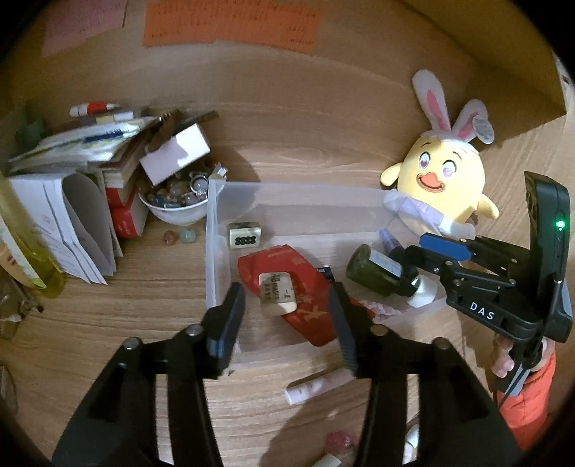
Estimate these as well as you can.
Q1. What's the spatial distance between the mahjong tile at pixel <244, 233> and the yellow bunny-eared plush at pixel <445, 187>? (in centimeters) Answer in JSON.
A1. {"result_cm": 27.9}

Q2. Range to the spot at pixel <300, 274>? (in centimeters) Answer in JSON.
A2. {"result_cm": 18.5}

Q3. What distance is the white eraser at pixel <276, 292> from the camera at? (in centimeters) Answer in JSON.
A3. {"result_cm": 14.6}

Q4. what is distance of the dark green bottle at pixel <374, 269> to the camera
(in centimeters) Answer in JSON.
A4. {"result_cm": 20.7}

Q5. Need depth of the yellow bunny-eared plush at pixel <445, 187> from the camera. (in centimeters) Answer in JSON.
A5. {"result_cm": 25.2}

